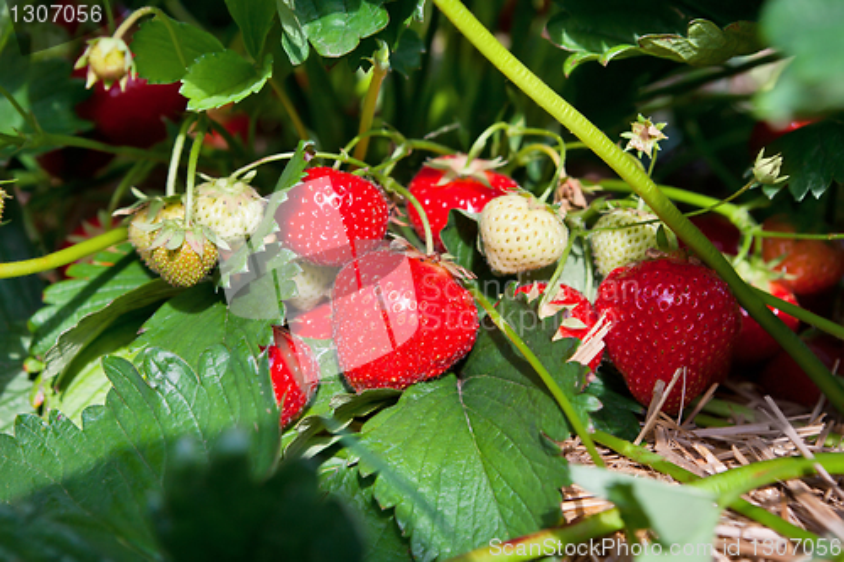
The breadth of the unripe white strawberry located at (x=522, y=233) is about 2.3 cm.
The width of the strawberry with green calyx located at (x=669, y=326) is 3.6 cm.
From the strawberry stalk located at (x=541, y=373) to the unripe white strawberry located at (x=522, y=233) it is 3.9 cm.
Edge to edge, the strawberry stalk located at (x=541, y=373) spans 0.2 cm.
